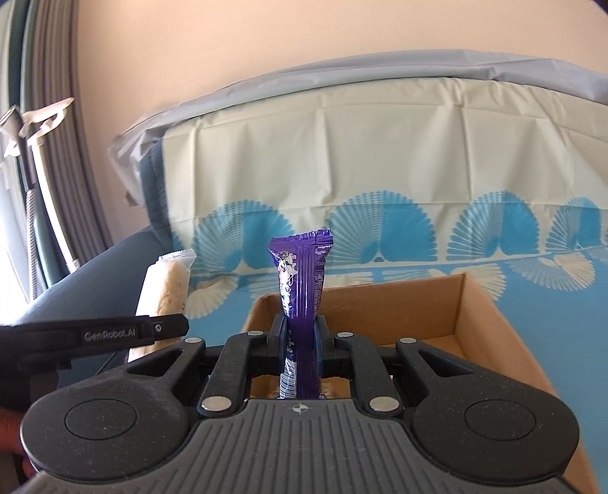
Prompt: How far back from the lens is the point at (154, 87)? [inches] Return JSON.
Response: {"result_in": 28.3}

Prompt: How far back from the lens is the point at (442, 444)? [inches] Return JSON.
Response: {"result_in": 1.6}

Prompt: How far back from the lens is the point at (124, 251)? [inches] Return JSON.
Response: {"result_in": 22.5}

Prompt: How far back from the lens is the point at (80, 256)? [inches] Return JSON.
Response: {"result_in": 32.0}

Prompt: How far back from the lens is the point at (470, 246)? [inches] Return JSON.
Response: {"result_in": 22.4}

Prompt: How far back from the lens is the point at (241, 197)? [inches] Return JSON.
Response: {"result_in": 24.5}

